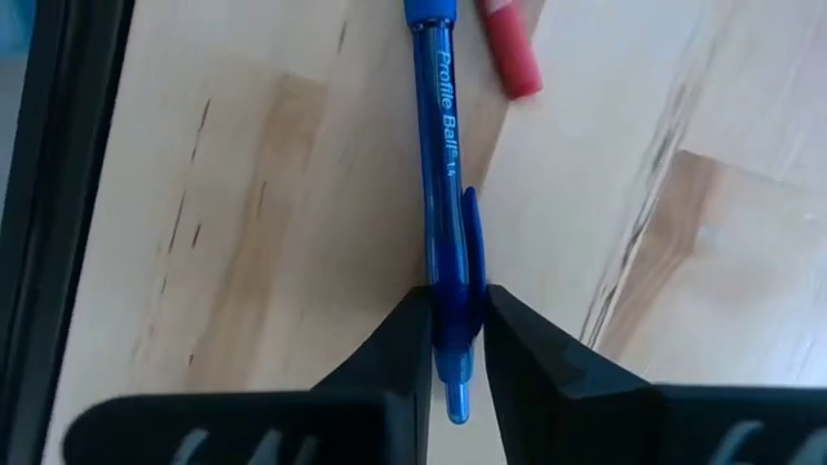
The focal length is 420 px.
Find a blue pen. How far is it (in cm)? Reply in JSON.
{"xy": [455, 260], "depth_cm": 9.3}
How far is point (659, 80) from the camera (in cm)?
9.4
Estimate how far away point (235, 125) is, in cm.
9.7
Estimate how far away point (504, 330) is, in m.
0.081
